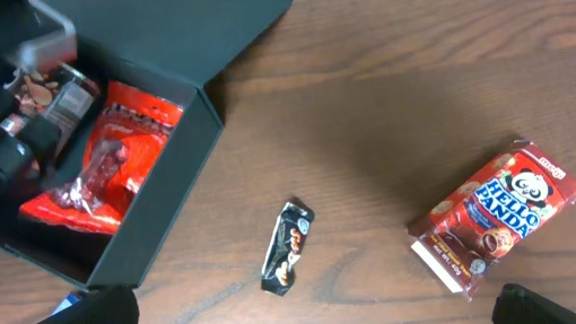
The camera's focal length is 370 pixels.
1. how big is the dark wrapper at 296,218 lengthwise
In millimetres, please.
81mm
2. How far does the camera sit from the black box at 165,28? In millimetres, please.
337mm
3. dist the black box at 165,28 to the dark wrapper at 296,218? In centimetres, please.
21.4cm
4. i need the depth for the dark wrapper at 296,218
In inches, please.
13.4in
